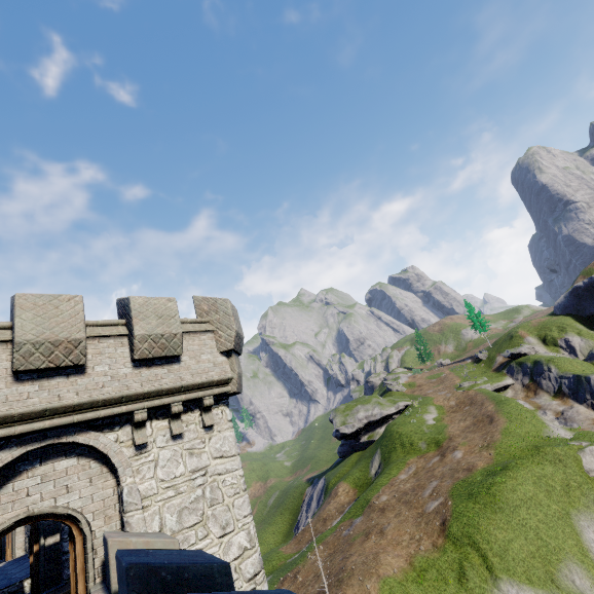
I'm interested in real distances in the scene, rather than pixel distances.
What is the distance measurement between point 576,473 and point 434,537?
37.3ft

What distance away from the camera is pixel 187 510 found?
8.85 meters

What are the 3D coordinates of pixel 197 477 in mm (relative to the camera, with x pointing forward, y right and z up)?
(9374, -2811, -5132)

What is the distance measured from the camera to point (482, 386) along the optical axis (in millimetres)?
47731

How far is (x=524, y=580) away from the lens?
2016 centimetres

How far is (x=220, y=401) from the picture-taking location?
10.8 m

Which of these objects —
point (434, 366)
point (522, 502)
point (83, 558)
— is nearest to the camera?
point (83, 558)

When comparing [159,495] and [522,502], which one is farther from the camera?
[522,502]

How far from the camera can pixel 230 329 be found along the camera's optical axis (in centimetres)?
1125

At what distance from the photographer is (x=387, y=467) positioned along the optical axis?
38363 millimetres

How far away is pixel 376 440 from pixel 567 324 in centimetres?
3795

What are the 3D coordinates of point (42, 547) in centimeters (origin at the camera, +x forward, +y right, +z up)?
(1260, -967, -954)

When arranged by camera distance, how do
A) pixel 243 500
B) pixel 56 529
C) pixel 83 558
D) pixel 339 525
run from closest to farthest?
pixel 83 558 < pixel 243 500 < pixel 56 529 < pixel 339 525

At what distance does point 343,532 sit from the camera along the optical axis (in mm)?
30287

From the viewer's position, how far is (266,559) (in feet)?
120

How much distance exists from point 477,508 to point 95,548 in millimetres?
25974

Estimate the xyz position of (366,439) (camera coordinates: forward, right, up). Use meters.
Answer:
(51.61, 10.84, -22.35)

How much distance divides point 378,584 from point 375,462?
69.7 ft

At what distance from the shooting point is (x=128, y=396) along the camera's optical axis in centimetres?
869

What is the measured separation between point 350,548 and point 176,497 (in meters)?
24.8

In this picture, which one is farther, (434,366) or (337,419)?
(434,366)

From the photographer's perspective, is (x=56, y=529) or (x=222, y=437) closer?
(x=222, y=437)

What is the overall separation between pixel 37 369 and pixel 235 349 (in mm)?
5431
